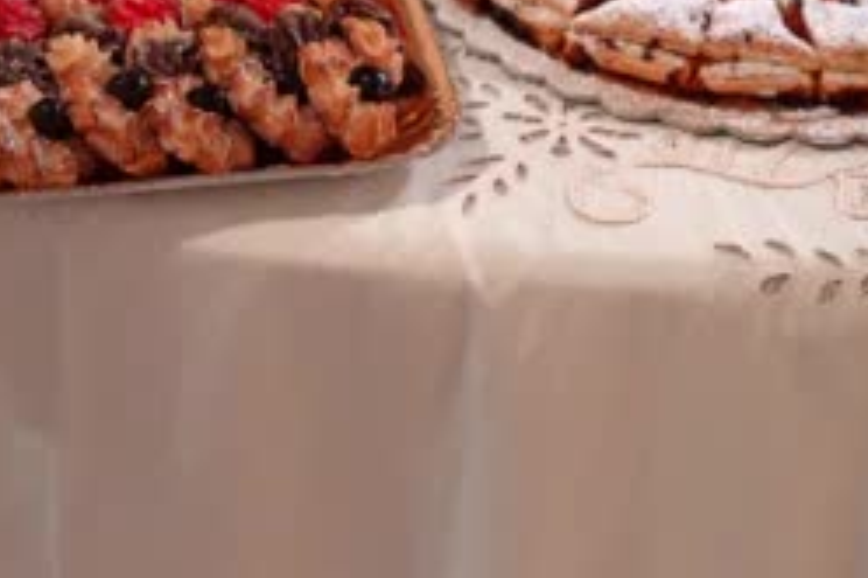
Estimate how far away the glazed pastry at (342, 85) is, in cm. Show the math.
Opposite edges: (350, 8), (350, 162)
True size: about 6.7 cm
Size in the image = 162 - 8 = 154 px
Focal length: about 1810 px
Distance = focal length * true size / size in the image = 1810 * 6.7 / 154 = 78.7 cm
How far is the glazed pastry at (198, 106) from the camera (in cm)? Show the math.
Opposite edges: (140, 32), (227, 174)
True size: about 7.2 cm
Size in the image = sqrt((227 - 140)^2 + (174 - 32)^2) = 167 px
Distance = focal length * true size / size in the image = 1810 * 7.2 / 167 = 78.0 cm
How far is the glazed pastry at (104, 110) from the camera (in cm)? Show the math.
Opposite edges: (61, 35), (141, 180)
True size: about 7.1 cm
Size in the image = sqrt((141 - 61)^2 + (180 - 35)^2) = 166 px
Distance = focal length * true size / size in the image = 1810 * 7.1 / 166 = 77.4 cm
